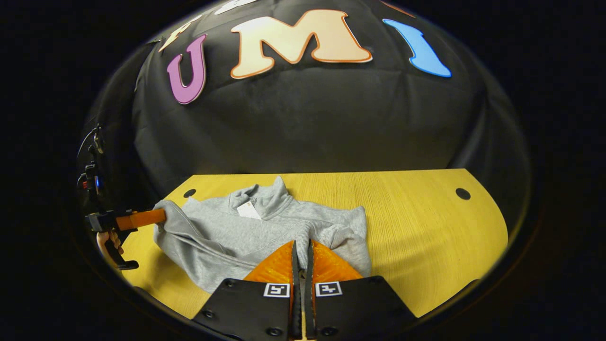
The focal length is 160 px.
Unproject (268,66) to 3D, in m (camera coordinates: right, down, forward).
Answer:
(-0.089, -0.309, 0.278)

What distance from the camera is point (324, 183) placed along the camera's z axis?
40.0 centimetres

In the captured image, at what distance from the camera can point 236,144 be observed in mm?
433

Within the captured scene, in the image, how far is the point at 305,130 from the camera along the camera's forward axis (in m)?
0.375

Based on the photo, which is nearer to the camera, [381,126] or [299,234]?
[299,234]

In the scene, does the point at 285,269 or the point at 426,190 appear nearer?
the point at 285,269

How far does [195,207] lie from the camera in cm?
34.0

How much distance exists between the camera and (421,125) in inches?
11.63

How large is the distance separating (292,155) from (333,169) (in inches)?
4.92

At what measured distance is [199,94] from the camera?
331 mm

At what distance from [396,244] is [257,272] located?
22.5cm

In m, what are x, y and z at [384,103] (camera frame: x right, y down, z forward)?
(0.197, -0.198, 0.291)

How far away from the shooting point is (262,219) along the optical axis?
0.289 m

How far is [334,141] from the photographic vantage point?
379mm

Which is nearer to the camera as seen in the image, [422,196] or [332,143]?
[422,196]

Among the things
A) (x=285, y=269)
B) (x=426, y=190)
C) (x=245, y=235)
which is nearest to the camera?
(x=285, y=269)

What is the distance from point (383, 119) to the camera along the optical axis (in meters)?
0.316

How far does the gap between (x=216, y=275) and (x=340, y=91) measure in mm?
478

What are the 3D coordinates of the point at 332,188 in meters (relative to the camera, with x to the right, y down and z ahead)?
(0.072, 0.040, 0.378)

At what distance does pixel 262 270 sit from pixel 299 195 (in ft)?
0.946

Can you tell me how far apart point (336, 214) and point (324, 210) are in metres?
0.029

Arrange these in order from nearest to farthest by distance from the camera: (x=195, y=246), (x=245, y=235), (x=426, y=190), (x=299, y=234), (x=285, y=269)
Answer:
(x=285, y=269), (x=299, y=234), (x=195, y=246), (x=245, y=235), (x=426, y=190)

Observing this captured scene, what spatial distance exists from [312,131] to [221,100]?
11.55 inches
